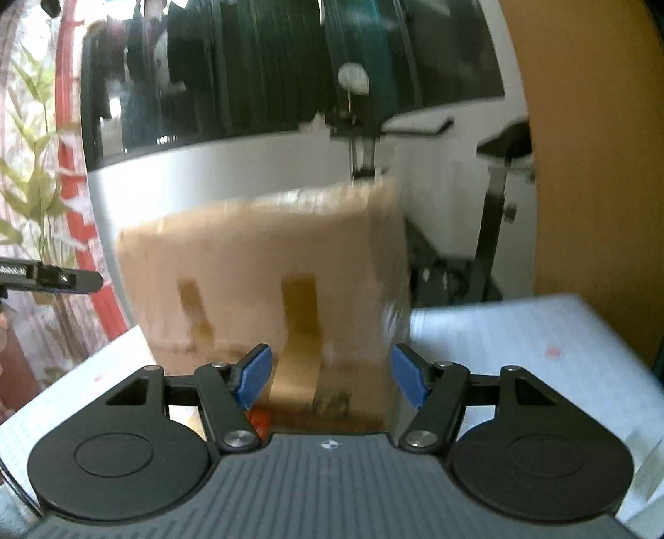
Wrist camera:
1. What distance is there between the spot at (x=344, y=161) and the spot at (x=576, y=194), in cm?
Approximately 159.8 cm.
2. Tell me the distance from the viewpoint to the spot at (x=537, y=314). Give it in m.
Approximately 0.418 m.
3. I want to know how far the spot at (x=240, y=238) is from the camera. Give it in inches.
Approximately 9.1 in.
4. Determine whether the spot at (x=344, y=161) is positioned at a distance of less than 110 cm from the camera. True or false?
False.
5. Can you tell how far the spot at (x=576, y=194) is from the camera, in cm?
Approximately 41.9 cm.
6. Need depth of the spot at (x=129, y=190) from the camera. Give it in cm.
Approximately 111.3 cm.
